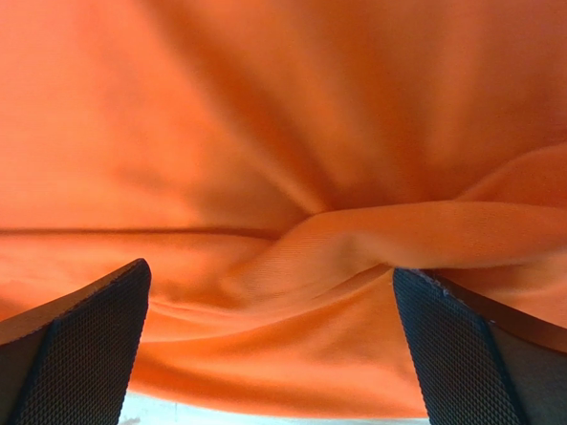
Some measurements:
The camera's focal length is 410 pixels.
Is the point at [54, 350] or is the point at [162, 46] the farther one from the camera? Answer: the point at [162, 46]
Is the point at [435, 196] or is the point at [457, 328] the farther one from the camera? Answer: the point at [435, 196]
Please tell me the depth of the point at [125, 28] as seen from the camera. A rough figure will do. Answer: 13 centimeters
The point at [123, 131] and the point at [125, 28]: distance? A rough figure will do. Answer: 4 centimeters
